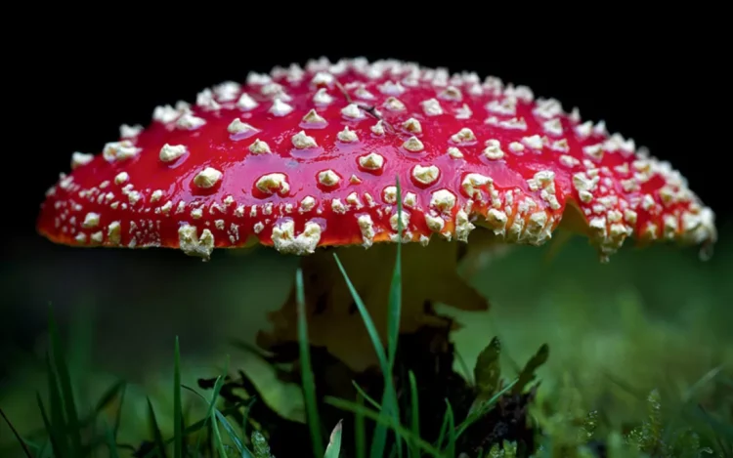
The camera depth at the fly agaric mushroom @ 346,185 is 19.5 cm.
The estimate for the length of the fly agaric mushroom @ 346,185 is 13.0 cm.
